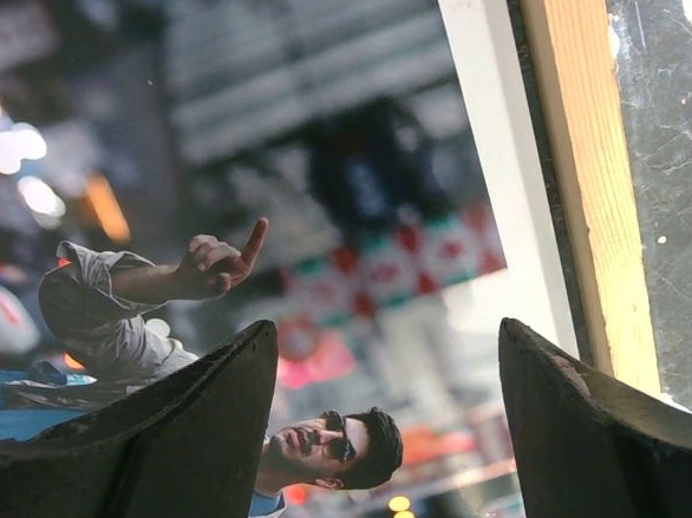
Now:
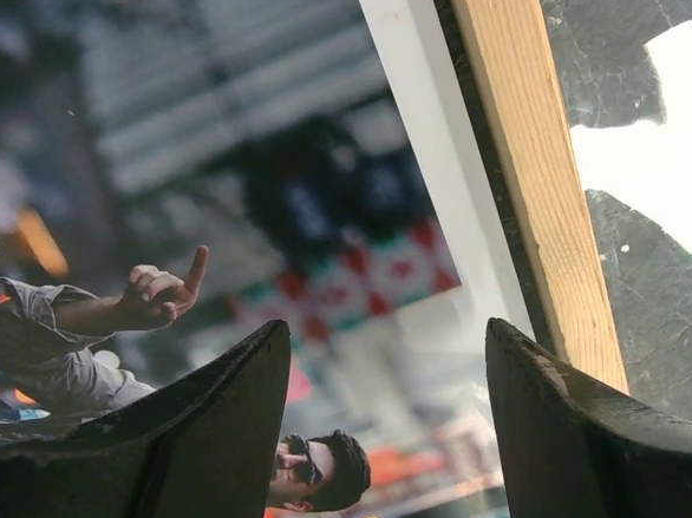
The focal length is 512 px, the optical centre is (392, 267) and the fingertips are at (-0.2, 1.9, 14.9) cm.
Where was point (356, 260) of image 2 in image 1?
[408, 238]
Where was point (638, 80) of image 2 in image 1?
[686, 78]
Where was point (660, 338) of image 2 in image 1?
[689, 329]
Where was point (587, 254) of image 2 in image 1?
[633, 240]
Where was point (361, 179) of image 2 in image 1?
[421, 160]
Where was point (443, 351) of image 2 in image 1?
[483, 332]
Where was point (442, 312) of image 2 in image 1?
[486, 293]
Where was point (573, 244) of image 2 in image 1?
[621, 230]
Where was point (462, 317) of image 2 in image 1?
[505, 300]
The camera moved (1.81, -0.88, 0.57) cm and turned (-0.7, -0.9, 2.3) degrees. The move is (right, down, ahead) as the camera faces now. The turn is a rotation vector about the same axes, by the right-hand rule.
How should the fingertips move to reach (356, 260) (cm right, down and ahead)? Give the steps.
In image 1: (408, 238)
Lens distortion: small
With the camera's turn undone = (408, 238) rotated by (0.7, 0.9, -2.3) degrees = (415, 231)
Parallax in x = 415 - 356 = 59 px
Pixels from centre = 415 - 392 = 23 px
Depth = (focal length * move right - pixels from centre * move ahead) / parallax = (512 * 1.81 - 23 * 0.57) / 59 = (926.72 - 13.11) / 59 = 913.61 / 59 = 15.5 cm
Right of the camera = (x - centre x) * depth / focal length = (356 - 392) * 15.5 / 512 = -1.1 cm
Down from the camera = (y - centre y) * depth / focal length = (260 - 267) * 15.5 / 512 = -0.2 cm
Offset = (right, down, depth) - fingertips = (-1.1, -0.2, 15.5) - (-0.2, 1.9, 14.9) = (-0.9, -2.1, 0.6) cm
Between the fingers? no
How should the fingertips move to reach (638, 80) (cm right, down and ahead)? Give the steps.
In image 1: (686, 78)
Lens distortion: small
With the camera's turn undone = (686, 78) rotated by (0.7, 0.9, -2.3) degrees = (690, 57)
Parallax in x = 690 - 638 = 52 px
Pixels from centre = 690 - 392 = 298 px
Depth = (focal length * move right - pixels from centre * move ahead) / parallax = (512 * 1.81 - 298 * 0.57) / 52 = (926.72 - 169.86) / 52 = 756.86 / 52 = 14.6 cm
Right of the camera = (x - centre x) * depth / focal length = (638 - 392) * 14.6 / 512 = 7.0 cm
Down from the camera = (y - centre y) * depth / focal length = (80 - 267) * 14.6 / 512 = -5.3 cm
Offset = (right, down, depth) - fingertips = (7.0, -5.3, 14.6) - (-0.2, 1.9, 14.9) = (7.2, -7.2, -0.3) cm
Between the fingers? no
